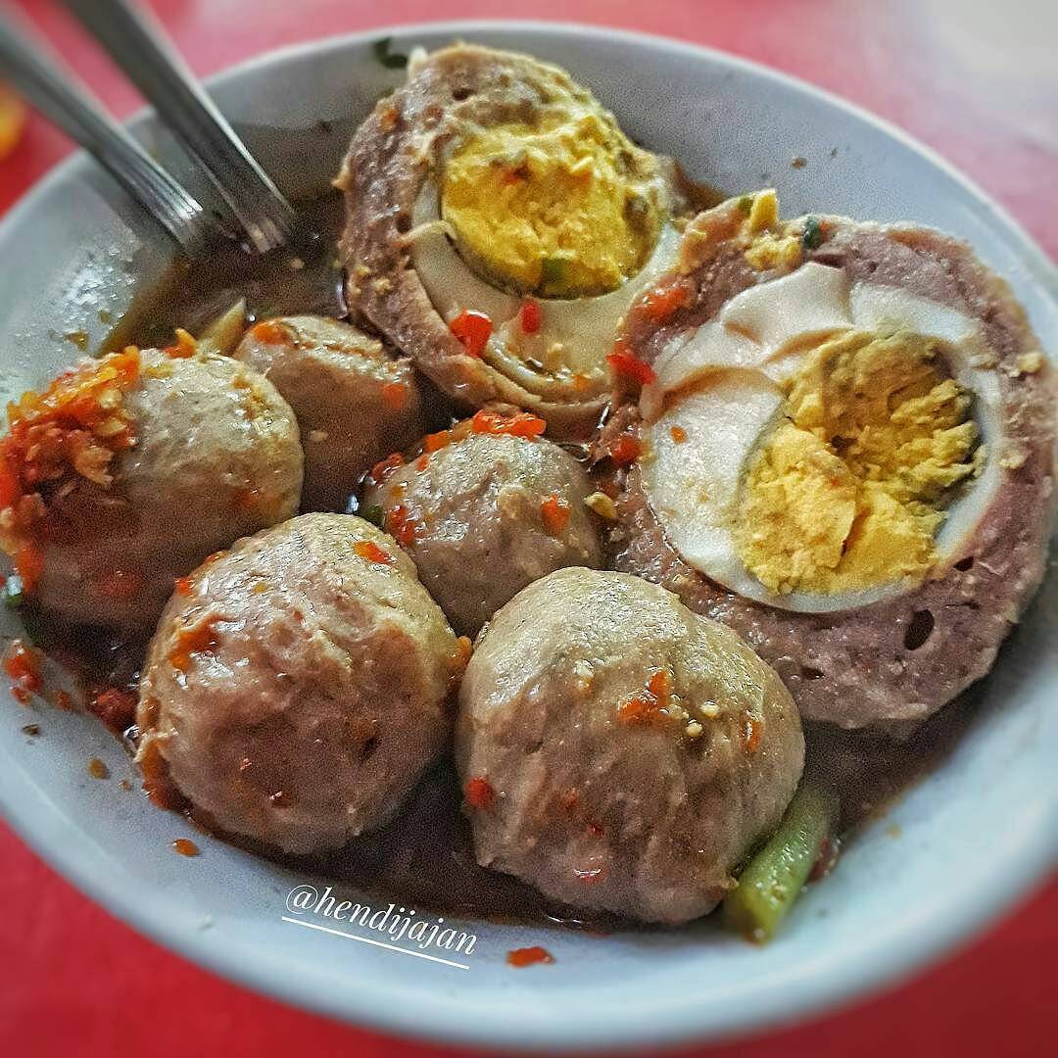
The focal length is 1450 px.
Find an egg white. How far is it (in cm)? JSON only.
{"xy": [751, 402], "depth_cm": 20.8}
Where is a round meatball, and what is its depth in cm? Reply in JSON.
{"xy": [621, 747], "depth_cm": 17.5}
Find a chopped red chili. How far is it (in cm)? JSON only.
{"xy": [507, 423], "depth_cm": 21.2}
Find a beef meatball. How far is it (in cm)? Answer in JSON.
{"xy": [504, 228], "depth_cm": 22.4}
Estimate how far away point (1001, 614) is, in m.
0.192
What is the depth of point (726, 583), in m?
0.203
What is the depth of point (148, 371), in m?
0.198
